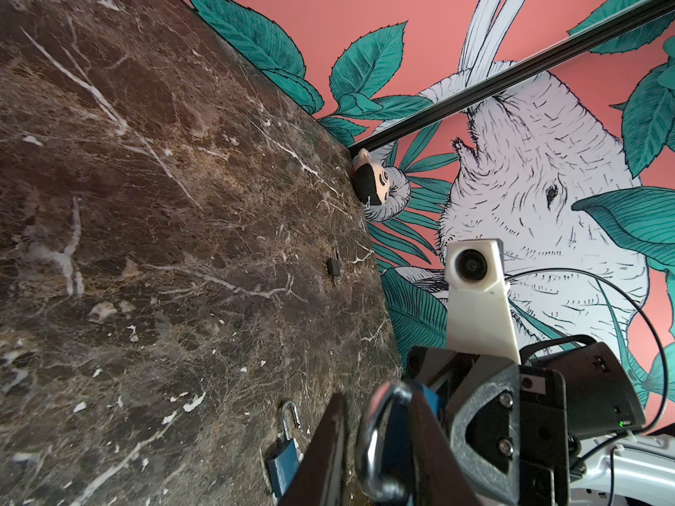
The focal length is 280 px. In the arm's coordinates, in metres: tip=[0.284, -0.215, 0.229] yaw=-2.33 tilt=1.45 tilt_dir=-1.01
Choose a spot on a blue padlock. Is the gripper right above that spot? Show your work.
Blue padlock: pixel (284, 461)
Where the gripper would land: (20, 479)
Offset right in the image ~ 0.197 m
Offset up in the image ~ 0.044 m
Image right, in the arm's axes = (cos(yaw), sin(yaw)) = (cos(-2.33), sin(-2.33)) = (-0.688, -0.725)
Image up, in the arm's axes = (-sin(yaw), cos(yaw)) = (0.725, -0.688)
Move = offset right * image right + offset up * image up = 0.197 * (-0.688, -0.725) + 0.044 * (0.725, -0.688) = (-0.104, -0.173) m
Goal = tip + move = (0.284, -0.215) + (-0.104, -0.173) = (0.180, -0.388) m
Length of the move = sqrt((-0.104)**2 + (-0.173)**2) = 0.202 m
Lined up (within 0.02 m)? 0.202 >= 0.02, so no
